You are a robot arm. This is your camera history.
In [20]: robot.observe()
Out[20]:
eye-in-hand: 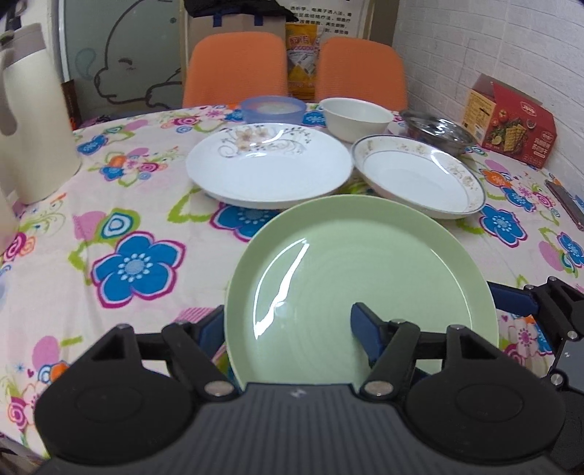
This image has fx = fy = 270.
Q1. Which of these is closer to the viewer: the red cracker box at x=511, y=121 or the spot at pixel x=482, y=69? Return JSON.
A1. {"value": "red cracker box at x=511, y=121"}

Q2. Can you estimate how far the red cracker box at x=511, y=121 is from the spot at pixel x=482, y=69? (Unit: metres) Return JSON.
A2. {"value_m": 0.392}

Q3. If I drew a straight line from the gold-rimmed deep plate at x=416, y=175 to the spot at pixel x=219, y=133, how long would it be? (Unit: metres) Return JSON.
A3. {"value_m": 0.265}

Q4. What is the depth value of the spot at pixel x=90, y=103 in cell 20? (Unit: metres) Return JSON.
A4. {"value_m": 1.063}

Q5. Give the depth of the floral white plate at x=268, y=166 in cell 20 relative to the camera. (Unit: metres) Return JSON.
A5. {"value_m": 0.314}

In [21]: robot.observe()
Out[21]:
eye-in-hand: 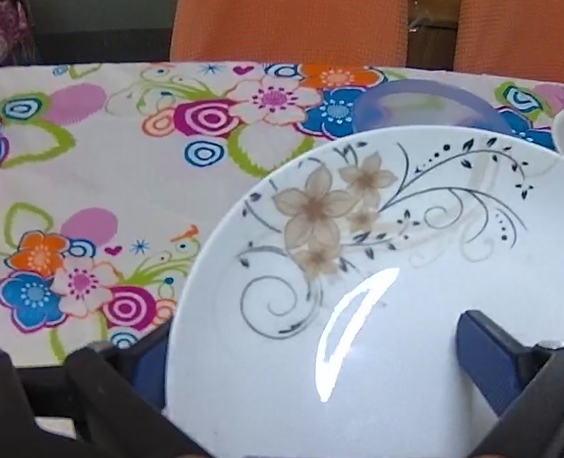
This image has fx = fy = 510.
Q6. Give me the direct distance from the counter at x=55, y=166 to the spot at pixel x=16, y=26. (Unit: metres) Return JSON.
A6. {"value_m": 1.110}

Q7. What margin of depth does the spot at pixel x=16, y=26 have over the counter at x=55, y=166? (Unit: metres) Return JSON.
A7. {"value_m": 0.826}

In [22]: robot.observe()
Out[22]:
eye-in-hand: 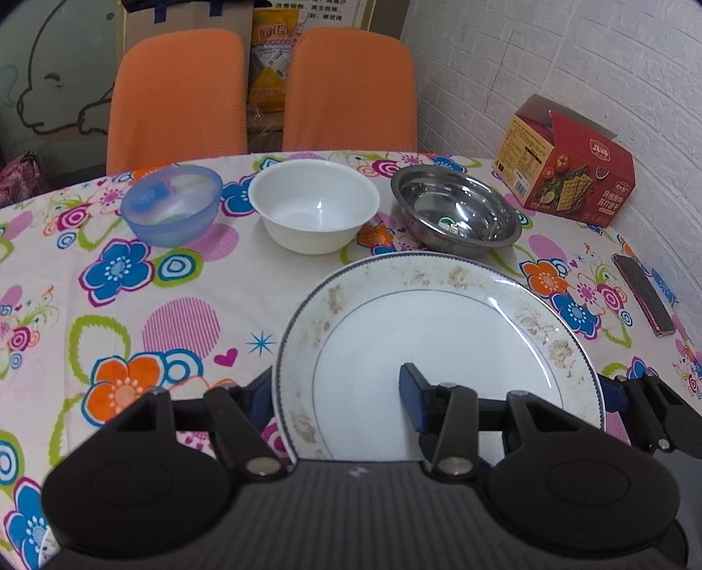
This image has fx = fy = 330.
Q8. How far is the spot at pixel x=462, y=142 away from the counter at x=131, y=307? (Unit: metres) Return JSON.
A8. {"value_m": 0.925}

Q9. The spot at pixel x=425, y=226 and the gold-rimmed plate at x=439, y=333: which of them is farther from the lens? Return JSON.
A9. {"value": "spot at pixel x=425, y=226"}

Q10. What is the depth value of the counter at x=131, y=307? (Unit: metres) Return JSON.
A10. {"value_m": 0.216}

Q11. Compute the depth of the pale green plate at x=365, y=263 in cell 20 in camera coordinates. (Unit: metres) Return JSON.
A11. {"value_m": 0.172}

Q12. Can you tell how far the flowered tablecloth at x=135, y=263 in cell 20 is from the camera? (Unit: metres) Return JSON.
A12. {"value_m": 0.200}

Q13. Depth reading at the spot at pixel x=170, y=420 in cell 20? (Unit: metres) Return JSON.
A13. {"value_m": 0.045}

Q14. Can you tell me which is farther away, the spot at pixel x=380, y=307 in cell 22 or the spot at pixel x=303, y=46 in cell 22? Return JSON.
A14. {"value": "spot at pixel x=303, y=46 in cell 22"}

